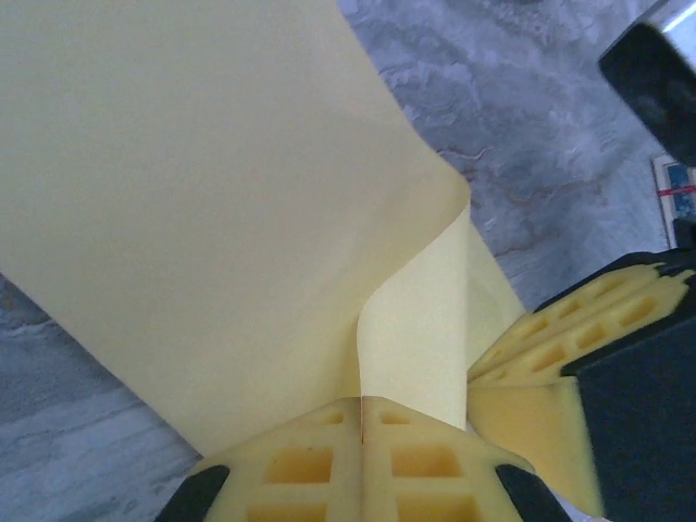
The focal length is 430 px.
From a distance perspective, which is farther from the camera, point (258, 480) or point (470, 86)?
point (470, 86)

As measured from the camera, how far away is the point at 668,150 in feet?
0.408

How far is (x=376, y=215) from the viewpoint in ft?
0.379

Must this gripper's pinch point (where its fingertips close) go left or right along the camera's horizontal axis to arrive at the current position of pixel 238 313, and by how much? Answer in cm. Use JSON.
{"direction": "left", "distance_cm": 2.6}

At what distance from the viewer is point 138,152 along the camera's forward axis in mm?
85

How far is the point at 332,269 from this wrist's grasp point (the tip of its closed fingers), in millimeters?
37

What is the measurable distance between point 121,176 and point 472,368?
0.107m

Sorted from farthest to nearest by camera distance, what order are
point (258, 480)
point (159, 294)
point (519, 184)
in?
point (519, 184) → point (159, 294) → point (258, 480)

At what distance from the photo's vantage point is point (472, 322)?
0.435 ft

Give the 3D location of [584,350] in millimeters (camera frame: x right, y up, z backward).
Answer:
(54, -21, -99)

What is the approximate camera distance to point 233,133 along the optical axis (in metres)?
0.095

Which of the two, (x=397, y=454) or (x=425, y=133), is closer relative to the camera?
(x=397, y=454)

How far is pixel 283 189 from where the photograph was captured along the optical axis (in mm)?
101

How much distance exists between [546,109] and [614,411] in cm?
11.6

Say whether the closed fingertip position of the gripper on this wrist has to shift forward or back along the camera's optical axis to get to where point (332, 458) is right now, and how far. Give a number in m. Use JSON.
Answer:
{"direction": "back", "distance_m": 0.026}

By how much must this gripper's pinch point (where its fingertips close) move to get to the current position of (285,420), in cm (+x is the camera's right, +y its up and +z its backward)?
(-1.7, -0.2, -0.5)

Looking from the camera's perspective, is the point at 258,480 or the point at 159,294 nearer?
the point at 258,480

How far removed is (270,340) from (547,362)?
0.072m

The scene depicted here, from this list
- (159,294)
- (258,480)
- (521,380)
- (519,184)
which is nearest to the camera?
(258,480)

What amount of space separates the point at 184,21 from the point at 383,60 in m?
0.054

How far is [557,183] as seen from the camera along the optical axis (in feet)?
0.533

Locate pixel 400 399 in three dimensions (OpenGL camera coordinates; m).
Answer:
(0.012, -0.036, -0.111)

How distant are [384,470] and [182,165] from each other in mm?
70

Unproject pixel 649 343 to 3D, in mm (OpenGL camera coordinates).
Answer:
(61, -17, -87)

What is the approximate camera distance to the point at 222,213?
0.305ft

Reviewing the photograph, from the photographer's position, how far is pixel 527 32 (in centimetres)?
15.9

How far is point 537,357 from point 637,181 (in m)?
0.136
